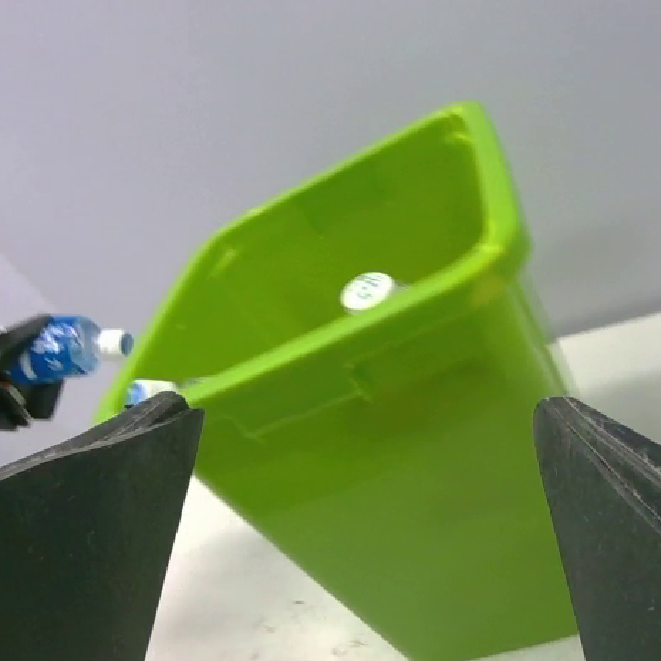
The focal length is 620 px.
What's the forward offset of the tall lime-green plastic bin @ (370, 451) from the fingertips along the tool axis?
approx. 10.7 centimetres
